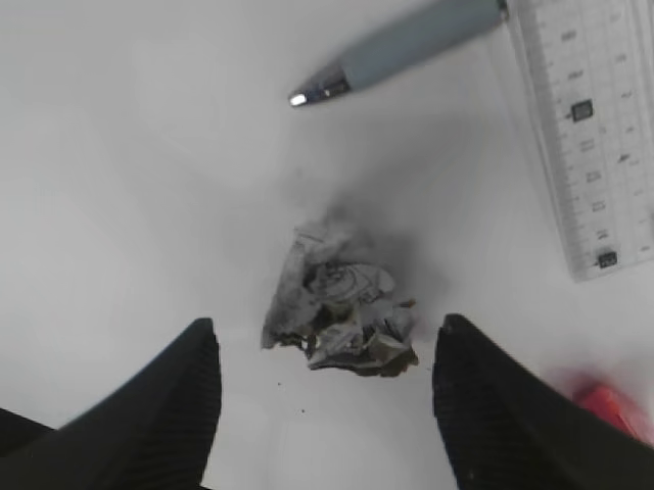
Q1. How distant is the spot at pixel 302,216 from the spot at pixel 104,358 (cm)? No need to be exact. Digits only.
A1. 9

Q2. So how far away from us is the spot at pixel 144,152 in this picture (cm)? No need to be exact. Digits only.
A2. 15

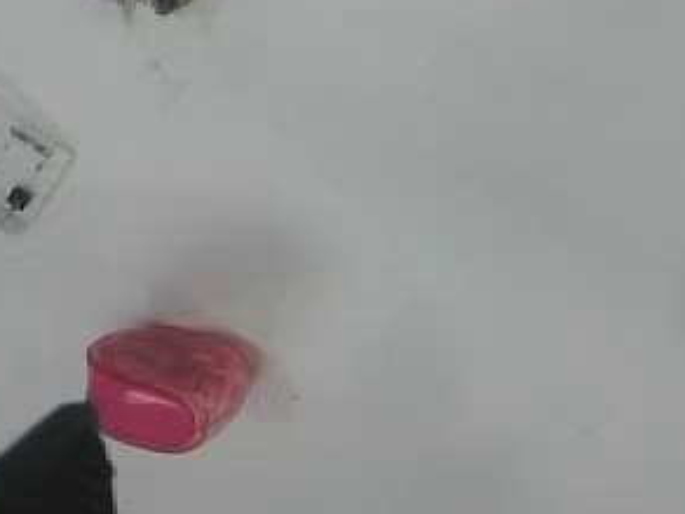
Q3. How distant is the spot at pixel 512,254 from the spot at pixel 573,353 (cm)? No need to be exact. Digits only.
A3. 3

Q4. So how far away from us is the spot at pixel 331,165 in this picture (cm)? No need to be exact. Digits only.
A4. 30

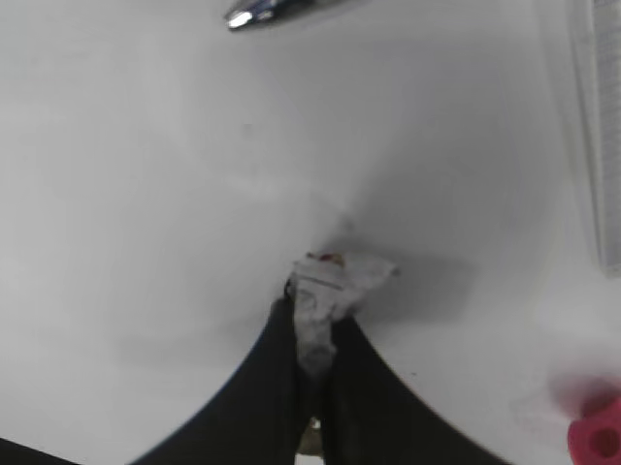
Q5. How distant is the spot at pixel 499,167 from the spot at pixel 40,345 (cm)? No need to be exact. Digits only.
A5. 13

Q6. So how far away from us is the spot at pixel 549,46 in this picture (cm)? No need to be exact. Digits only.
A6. 9

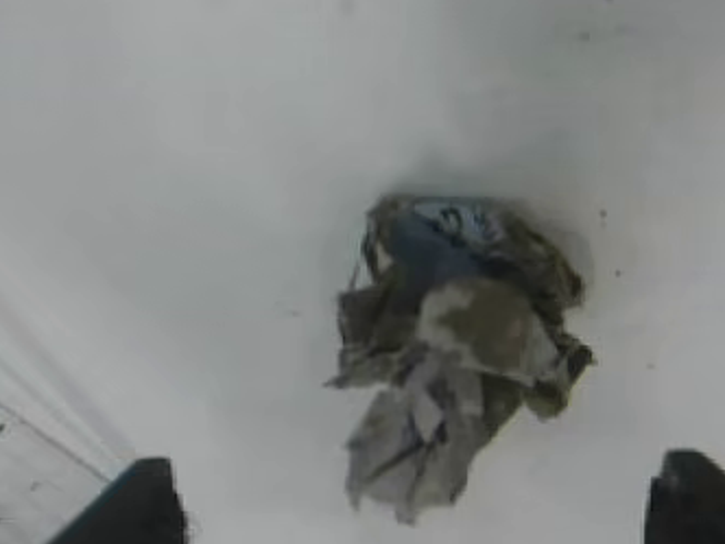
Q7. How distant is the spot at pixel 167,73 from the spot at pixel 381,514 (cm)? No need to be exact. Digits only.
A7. 8

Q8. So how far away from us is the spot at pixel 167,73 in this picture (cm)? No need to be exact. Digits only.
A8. 14

